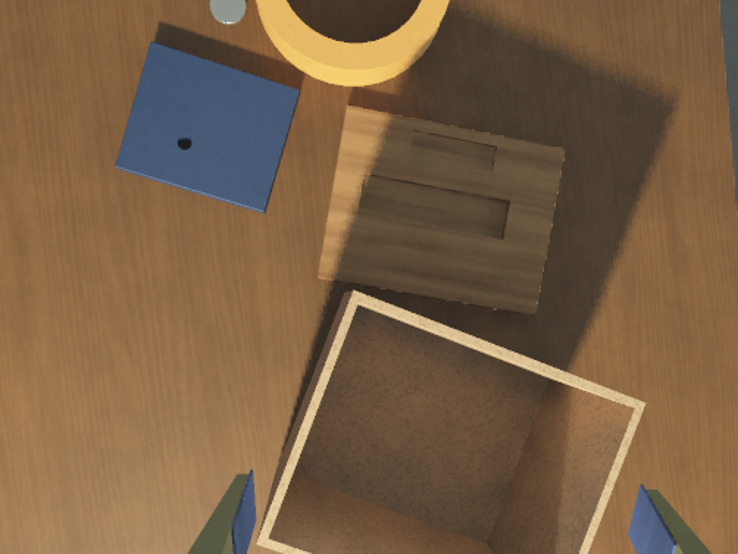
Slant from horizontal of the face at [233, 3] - 0°
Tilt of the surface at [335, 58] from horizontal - 1°
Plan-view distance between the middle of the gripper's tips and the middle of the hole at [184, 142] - 16.1cm
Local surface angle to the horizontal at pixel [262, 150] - 0°
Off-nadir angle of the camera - 5°
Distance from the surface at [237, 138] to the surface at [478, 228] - 13.8cm
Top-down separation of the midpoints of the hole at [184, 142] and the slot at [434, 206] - 13.5cm
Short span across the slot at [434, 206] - 2.1cm
